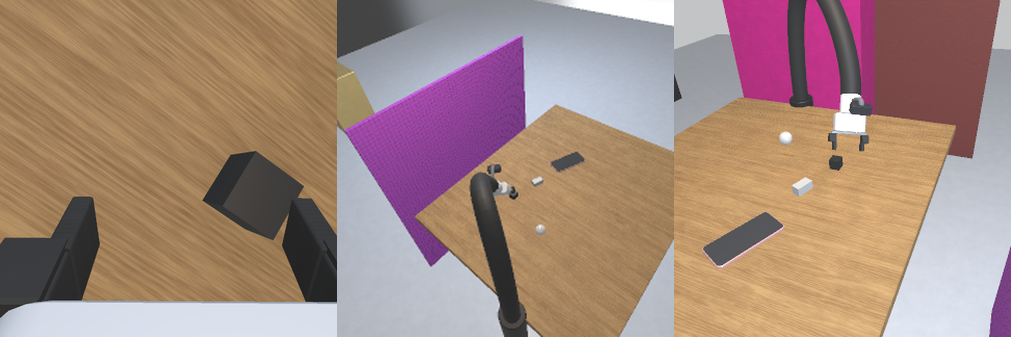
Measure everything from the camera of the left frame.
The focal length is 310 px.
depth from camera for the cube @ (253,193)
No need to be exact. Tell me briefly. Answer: The cube @ (253,193) sits about 13 cm away.
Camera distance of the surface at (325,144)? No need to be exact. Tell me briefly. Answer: 17 cm.
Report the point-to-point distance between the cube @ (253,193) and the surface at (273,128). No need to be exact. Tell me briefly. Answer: Just about 5 cm.
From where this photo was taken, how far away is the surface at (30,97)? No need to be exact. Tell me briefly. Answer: Depth: 14 cm.
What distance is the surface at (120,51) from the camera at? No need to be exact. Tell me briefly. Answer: That's 15 cm.
